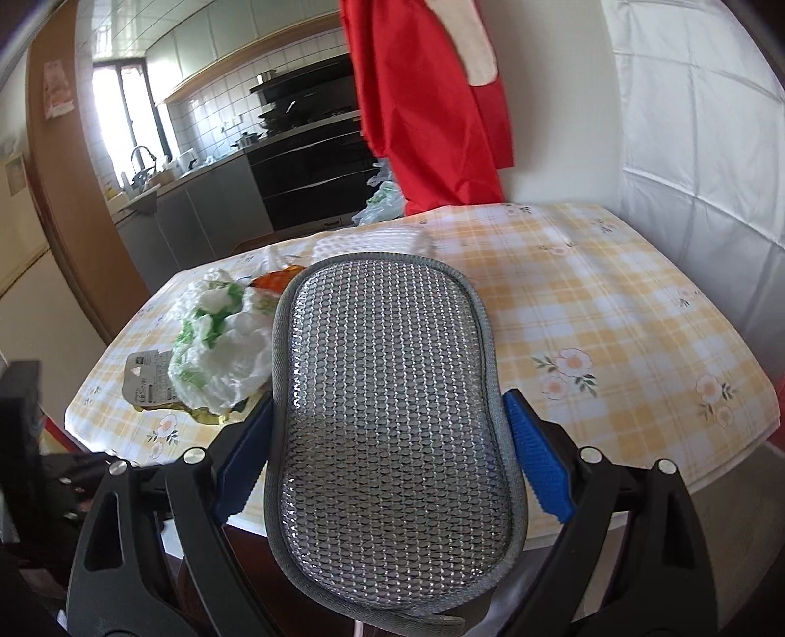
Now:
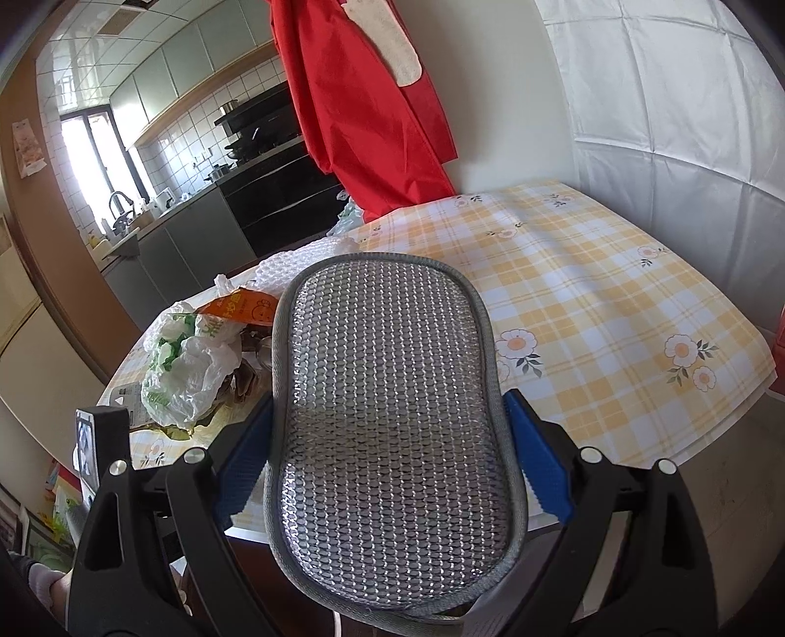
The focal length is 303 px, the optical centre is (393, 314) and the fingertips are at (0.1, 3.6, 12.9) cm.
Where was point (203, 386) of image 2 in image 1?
[254, 371]
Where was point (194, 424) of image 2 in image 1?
[230, 410]
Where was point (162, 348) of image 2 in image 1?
[201, 320]
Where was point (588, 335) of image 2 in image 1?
[634, 363]
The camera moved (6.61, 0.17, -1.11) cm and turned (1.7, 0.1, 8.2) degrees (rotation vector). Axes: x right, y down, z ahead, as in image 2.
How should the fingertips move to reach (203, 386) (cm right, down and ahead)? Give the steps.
In image 1: (254, 371)
Lens distortion: too large to triangulate
Depth ≈ 22.2 cm
Right of the camera ≈ -16.6 cm
Down from the camera ≈ 6.4 cm
Offset = (right, down, depth) − fingertips = (-16.6, 6.4, 22.2) − (0.1, 3.6, 12.9) = (-16.7, 2.8, 9.3) cm
Is that point where the fingertips would close? no
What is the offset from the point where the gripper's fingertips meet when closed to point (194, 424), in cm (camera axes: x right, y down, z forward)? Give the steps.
In image 1: (230, 410)
Lens distortion: too large to triangulate
Depth ≈ 23.5 cm
Right of the camera ≈ -19.5 cm
Down from the camera ≈ 10.9 cm
Offset = (right, down, depth) − fingertips = (-19.5, 10.9, 23.5) − (0.1, 3.6, 12.9) = (-19.6, 7.3, 10.6) cm
Is that point where the fingertips would close? no
